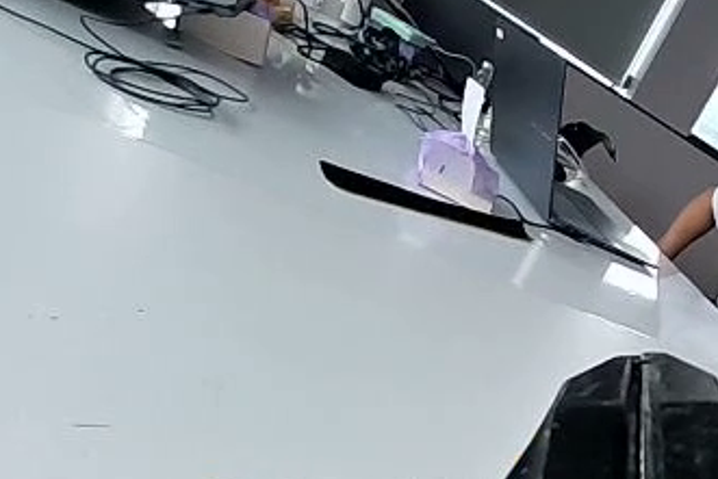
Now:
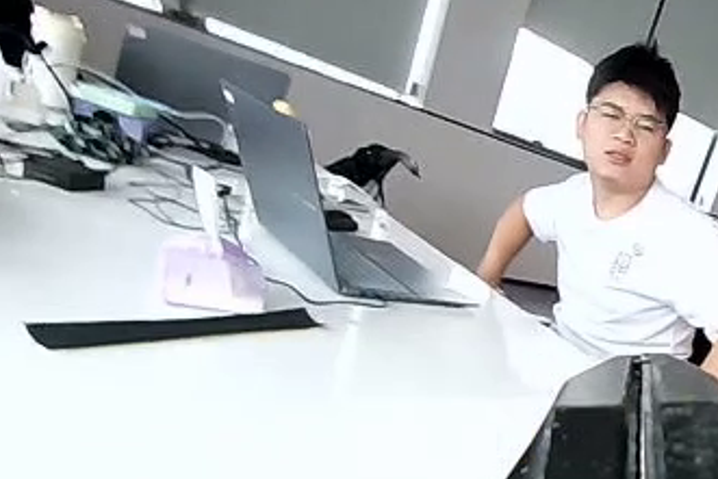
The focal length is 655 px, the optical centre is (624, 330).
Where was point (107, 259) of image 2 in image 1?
[377, 139]
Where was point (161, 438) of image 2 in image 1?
[408, 273]
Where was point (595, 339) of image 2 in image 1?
out of view
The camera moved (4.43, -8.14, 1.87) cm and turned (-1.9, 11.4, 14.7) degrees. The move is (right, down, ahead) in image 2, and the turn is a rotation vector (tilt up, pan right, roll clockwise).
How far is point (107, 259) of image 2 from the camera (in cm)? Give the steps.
Same point in image 1: (377, 139)
Lens distortion: small
Without the rotation = (377, 139) rotated by (1.9, -11.4, -14.7) degrees = (161, 188)
Shift in y = 188 − 259 = -71 px
Pixels from centre = 188 − 330 = -142 px
Depth = (focal length × move down − pixels from centre × move ahead) / shift = (655 × (-8.14) − (-142) × 1.87) / (-71) = (-5331.7 − (-265.54)) / (-71) = -5066.16 / (-71) = 71.4 cm
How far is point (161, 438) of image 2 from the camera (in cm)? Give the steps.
Same point in image 1: (408, 273)
Lens distortion: small
Without the rotation = (408, 273) rotated by (1.9, -11.4, -14.7) degrees = (240, 325)
Shift in y = 325 − 438 = -113 px
Pixels from centre = 325 − 330 = -5 px
Depth = (focal length × move down − pixels from centre × move ahead) / shift = (655 × (-8.14) − (-5) × 1.87) / (-113) = (-5331.7 − (-9.35)) / (-113) = -5322.35 / (-113) = 47.1 cm
